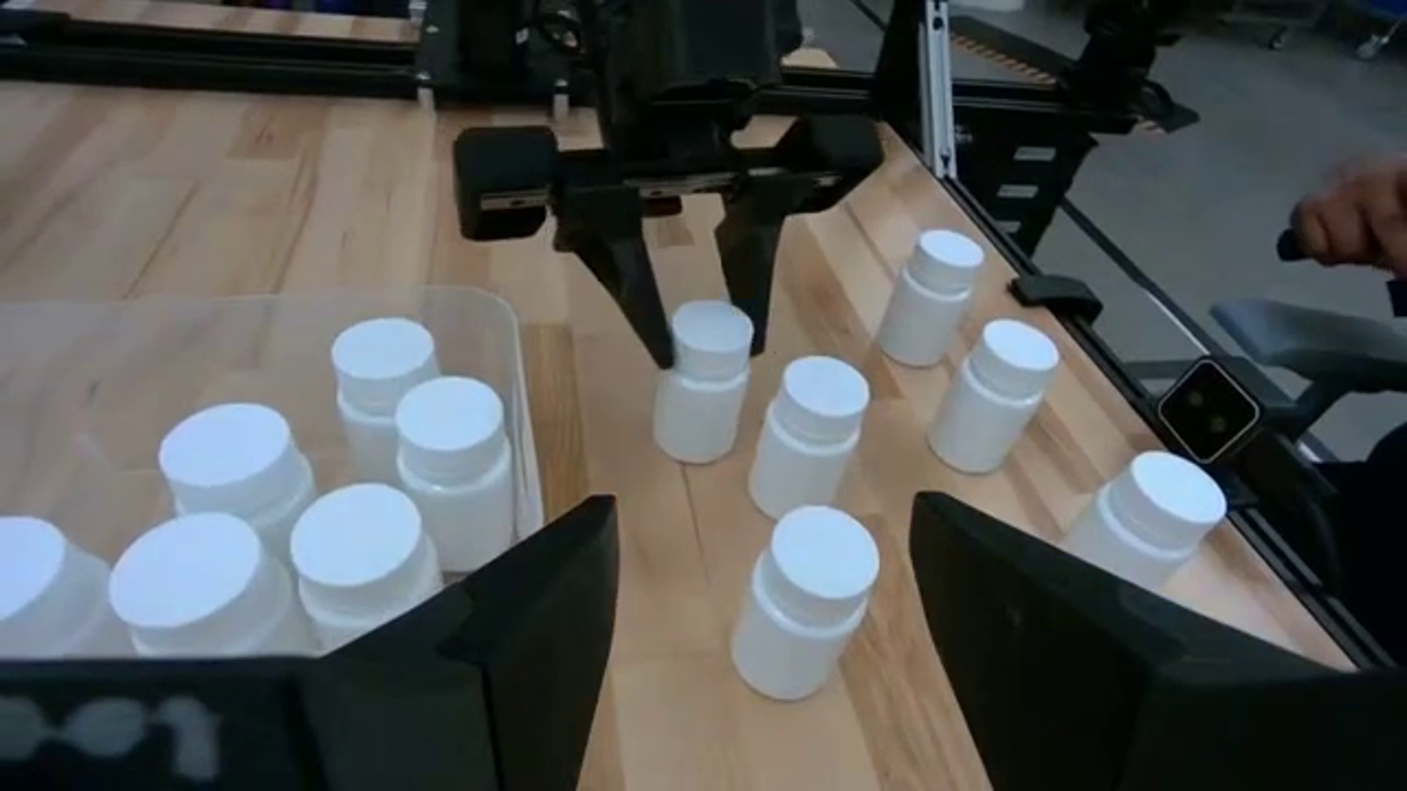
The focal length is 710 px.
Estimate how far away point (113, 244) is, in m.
0.398
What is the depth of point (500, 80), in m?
0.576
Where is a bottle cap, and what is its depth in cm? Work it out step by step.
Location: (383, 348)
Edge pixels: (334, 373), (434, 359)
Apparent size = sqrt((434 - 334)**2 + (373 - 359)**2) = 101 px
Actual size ~ 3.4 cm
Distance = focal length * actual size / apparent size = 710 * 3.4 / 101 = 23.9 cm
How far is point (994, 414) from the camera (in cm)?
33.2
